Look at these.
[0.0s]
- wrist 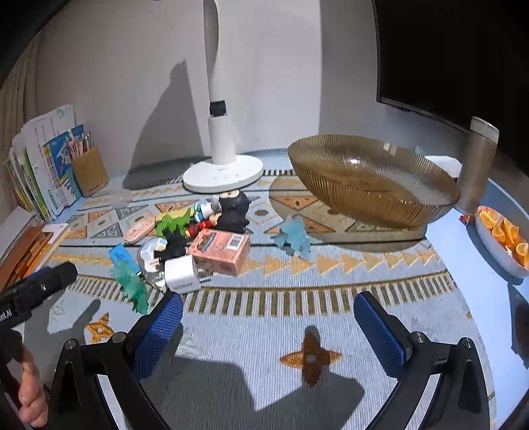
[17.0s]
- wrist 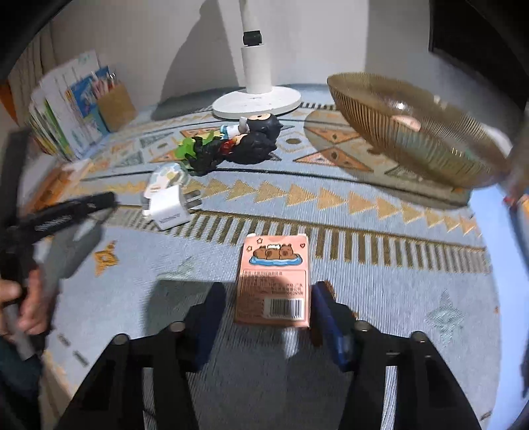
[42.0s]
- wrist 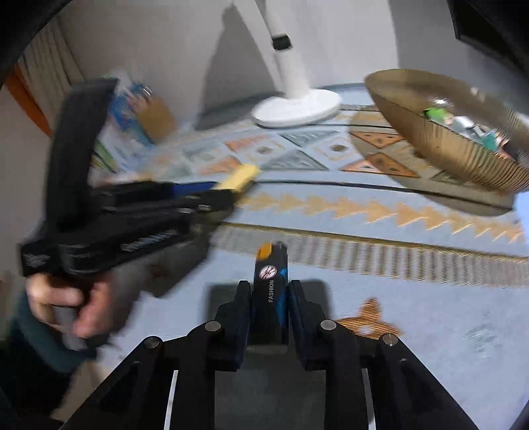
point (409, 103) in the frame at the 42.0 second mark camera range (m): 0.21
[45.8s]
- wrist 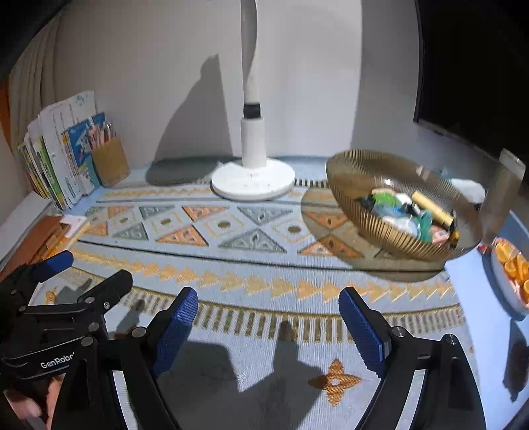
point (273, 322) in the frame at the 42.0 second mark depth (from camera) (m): 0.10
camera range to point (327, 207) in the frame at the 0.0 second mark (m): 0.29
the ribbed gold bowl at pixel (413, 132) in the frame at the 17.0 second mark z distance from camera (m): 0.11
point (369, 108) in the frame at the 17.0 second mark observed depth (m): 0.13
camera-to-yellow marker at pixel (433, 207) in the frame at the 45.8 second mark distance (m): 0.23
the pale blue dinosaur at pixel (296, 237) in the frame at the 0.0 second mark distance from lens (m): 0.22
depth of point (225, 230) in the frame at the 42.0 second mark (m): 0.20
